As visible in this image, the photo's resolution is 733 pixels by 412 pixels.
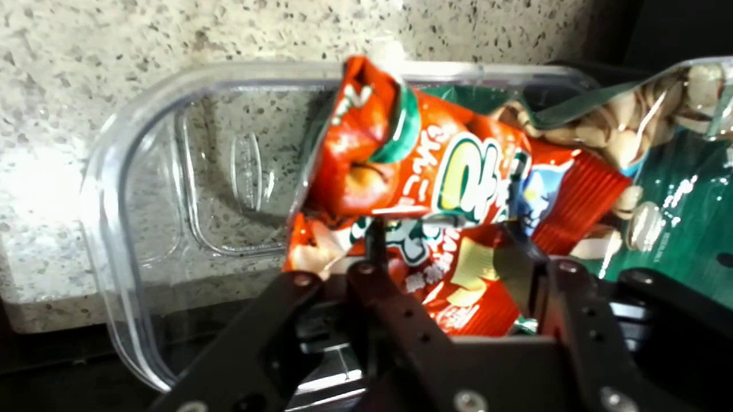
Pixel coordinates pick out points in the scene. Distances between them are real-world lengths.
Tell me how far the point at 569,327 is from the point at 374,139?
68 mm

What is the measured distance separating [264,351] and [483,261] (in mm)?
104

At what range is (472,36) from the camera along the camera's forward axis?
0.222 meters

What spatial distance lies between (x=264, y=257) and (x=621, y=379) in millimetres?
191

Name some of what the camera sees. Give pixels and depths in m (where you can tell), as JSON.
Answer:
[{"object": "green sachet", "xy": [682, 195]}, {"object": "clear bowl", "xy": [109, 189]}, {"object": "red sachets", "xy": [423, 165], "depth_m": 0.128}]

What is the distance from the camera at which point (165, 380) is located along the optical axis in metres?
0.210

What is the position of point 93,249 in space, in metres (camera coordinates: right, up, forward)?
(-0.129, -0.020, 0.198)

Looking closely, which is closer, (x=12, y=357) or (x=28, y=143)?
(x=28, y=143)

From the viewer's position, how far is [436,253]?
161 mm

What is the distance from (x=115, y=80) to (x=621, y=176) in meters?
0.199

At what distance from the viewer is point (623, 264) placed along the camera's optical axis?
0.169m

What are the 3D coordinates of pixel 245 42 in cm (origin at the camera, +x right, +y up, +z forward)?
(-5.4, 7.2, 18.3)

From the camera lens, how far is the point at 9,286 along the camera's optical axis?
0.192m

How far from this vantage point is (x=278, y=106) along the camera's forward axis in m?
0.201

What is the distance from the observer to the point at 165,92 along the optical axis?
180 millimetres

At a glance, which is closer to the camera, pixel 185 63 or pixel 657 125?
pixel 657 125

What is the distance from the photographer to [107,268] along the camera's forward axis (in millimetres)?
204

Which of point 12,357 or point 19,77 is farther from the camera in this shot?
point 12,357
